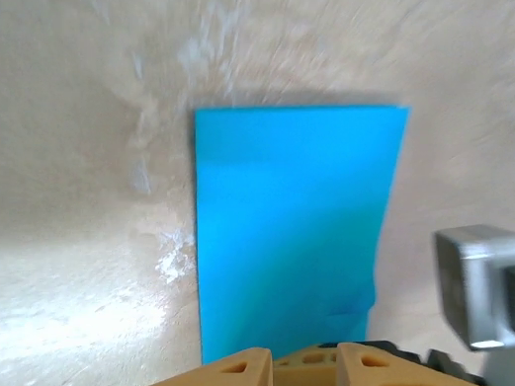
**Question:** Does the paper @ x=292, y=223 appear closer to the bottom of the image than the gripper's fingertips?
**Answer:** No.

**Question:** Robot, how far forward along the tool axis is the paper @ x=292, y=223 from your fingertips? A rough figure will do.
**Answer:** 7 centimetres along the approach axis.

